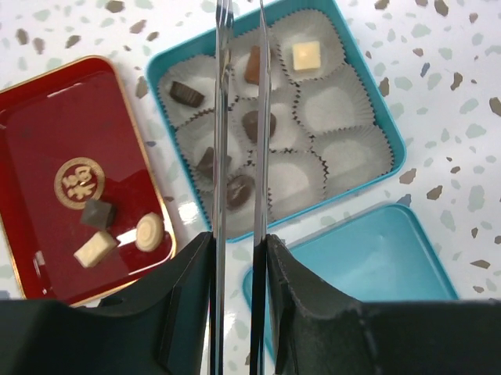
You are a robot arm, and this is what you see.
To narrow the gripper's gap from the brown chocolate at (x=182, y=93), is a move to the left or to the right needed? Answer in JSON. -> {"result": "left"}
With the teal tin at (x=202, y=44) as the goal, is the required motion of the dark chocolate at (x=98, y=215) to the left or to the right in the image? Answer in JSON. -> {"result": "right"}
In the picture, does the path from the dark chocolate at (x=98, y=215) to the red tray at (x=66, y=120) go down or up? Answer in JSON. -> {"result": "up"}
which way does the teal tin at (x=202, y=44) need to move to get to the red tray at (x=66, y=120)? left or right? Answer in JSON. -> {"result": "left"}
